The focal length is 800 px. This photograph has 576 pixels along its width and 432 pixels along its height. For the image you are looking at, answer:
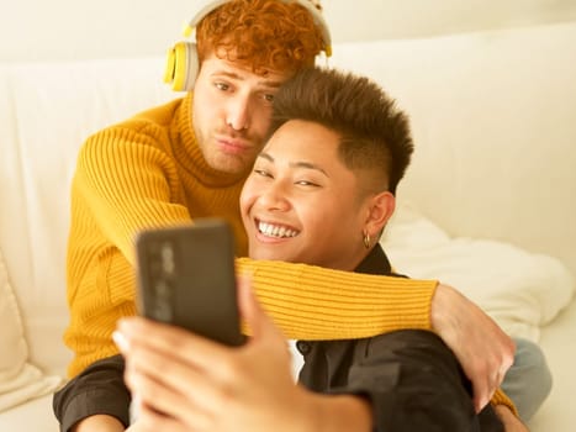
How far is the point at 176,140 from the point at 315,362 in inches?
23.5

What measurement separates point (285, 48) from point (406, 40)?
0.76 meters

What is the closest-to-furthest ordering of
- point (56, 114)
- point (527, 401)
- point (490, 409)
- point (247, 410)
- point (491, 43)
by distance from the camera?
point (247, 410) < point (490, 409) < point (527, 401) < point (56, 114) < point (491, 43)

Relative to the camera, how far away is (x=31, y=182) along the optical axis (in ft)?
5.39

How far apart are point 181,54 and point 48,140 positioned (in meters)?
0.41

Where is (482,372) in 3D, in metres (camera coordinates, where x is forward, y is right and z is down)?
(1.03, 0.25, 0.20)

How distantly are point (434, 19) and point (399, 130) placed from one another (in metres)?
1.10

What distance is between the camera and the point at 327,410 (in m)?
0.66

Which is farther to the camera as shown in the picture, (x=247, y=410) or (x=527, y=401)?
(x=527, y=401)

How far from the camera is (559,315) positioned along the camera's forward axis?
1883 millimetres

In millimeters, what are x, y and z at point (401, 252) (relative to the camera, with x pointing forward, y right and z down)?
(1850, 263, 84)

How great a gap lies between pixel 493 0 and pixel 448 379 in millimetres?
1661

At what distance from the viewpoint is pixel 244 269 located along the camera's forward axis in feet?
3.70

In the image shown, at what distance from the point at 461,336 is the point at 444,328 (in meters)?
0.02

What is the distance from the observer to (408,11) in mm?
2260

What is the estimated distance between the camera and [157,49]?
2068 mm

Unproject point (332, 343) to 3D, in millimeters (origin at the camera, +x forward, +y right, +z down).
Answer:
(1108, 62, 177)

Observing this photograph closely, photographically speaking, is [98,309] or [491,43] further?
[491,43]

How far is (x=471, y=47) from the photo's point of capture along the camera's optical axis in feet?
6.62

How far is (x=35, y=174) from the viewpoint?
1.65 m

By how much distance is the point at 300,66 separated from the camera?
141 centimetres

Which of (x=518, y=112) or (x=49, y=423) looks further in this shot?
(x=518, y=112)

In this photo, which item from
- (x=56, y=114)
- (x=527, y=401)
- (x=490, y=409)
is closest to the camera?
(x=490, y=409)
